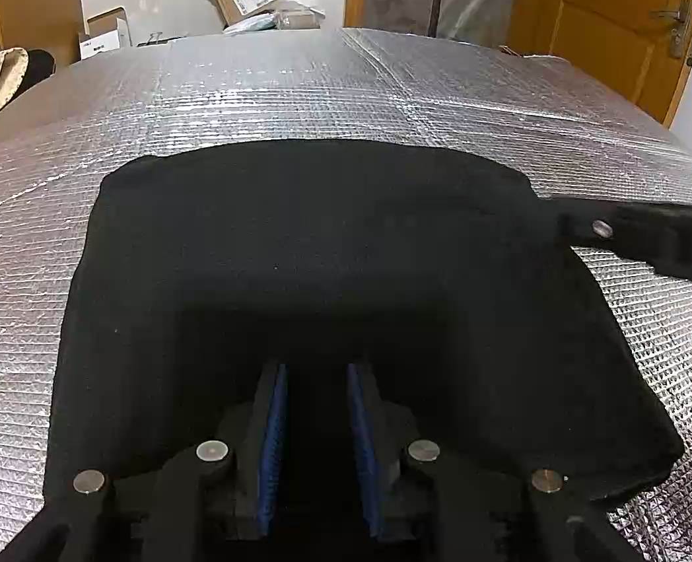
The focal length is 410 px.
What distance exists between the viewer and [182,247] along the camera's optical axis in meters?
0.141

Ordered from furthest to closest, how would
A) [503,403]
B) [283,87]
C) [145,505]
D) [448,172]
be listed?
[283,87] > [448,172] > [503,403] > [145,505]

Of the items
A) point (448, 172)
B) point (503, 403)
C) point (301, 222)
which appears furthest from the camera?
point (448, 172)

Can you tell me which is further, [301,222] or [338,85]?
[338,85]

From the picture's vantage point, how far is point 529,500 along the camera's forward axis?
0.213 feet

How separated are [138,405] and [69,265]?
0.109 m

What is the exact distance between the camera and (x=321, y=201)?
0.165 m

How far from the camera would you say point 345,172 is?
0.179 m

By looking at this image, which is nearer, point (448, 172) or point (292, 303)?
point (292, 303)

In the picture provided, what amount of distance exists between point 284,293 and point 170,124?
214 mm

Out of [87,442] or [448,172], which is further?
[448,172]

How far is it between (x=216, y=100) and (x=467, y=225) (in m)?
0.247

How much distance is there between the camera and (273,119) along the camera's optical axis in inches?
11.08

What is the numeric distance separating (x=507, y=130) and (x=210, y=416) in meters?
0.318

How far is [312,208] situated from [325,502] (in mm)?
109

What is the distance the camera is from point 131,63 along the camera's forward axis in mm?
398

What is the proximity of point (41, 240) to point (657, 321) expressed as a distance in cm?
34.6

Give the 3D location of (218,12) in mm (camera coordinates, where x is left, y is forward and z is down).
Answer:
(426, 1123, -922)

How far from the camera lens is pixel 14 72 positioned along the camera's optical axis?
0.505 m

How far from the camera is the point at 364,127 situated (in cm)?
28.5

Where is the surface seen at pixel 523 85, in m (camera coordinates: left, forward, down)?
(-0.222, 0.424, -0.236)

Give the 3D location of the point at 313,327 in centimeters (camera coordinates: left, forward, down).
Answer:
(1.0, 13.2, 1.5)

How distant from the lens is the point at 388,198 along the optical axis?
0.172 metres
